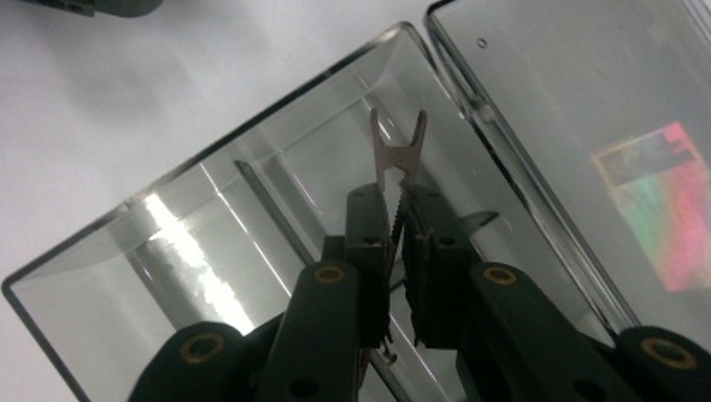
depth of the point at (318, 80)	9.5 cm
camera range to the point at (71, 383)	9.1 cm
range the point at (458, 159) to the point at (71, 383)	12.3 cm
the point at (14, 195) distance from the point at (301, 71)	11.2 cm
